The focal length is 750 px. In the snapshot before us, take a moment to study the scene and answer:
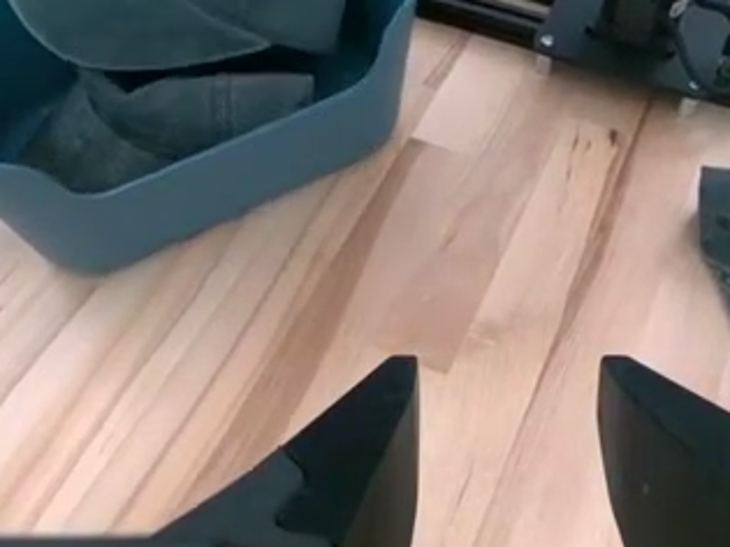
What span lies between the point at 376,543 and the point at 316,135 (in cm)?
38.9

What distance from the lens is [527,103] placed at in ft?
1.688

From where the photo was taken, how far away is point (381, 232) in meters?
0.461

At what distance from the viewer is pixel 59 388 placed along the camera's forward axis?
16.43 inches

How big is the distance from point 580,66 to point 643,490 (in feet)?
1.535

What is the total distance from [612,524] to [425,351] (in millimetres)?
132

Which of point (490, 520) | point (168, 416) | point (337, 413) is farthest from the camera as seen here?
point (168, 416)

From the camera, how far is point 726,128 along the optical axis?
1.611ft

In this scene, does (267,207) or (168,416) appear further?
(267,207)

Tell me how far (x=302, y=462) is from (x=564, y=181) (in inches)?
16.91

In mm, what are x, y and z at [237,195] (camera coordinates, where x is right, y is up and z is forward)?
(-74, 46, 456)

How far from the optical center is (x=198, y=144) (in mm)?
452

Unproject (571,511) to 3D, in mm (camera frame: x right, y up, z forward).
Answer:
(102, -116, 360)

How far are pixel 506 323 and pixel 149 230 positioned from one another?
209 millimetres

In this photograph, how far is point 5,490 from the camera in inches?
15.28

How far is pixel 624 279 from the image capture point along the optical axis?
0.431m

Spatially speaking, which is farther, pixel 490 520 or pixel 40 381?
pixel 40 381

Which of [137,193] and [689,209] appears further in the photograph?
[689,209]

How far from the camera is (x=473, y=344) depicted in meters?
0.415

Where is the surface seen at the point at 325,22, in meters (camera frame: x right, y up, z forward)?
(-0.021, 0.143, 0.430)

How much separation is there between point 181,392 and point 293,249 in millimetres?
106

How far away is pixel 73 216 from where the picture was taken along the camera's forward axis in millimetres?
403

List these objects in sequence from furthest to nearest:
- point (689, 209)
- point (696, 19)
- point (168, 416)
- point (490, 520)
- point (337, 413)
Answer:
1. point (696, 19)
2. point (689, 209)
3. point (168, 416)
4. point (490, 520)
5. point (337, 413)
